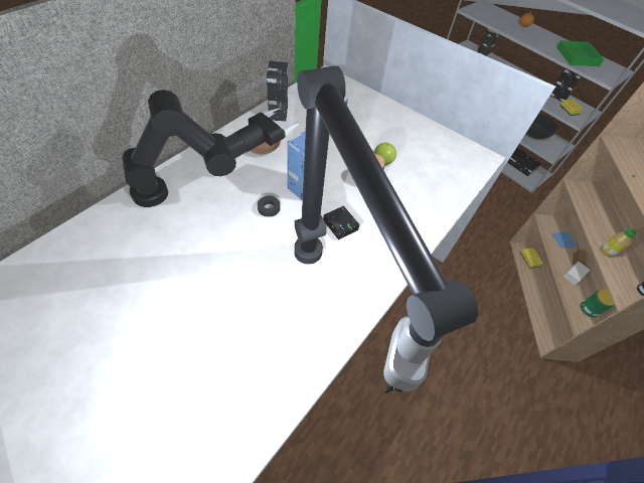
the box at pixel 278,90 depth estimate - 1250 millimetres.
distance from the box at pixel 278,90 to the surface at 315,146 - 655 millimetres.
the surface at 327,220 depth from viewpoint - 1074 millimetres.
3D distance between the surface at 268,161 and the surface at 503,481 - 1153 millimetres.
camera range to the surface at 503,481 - 1019 millimetres.
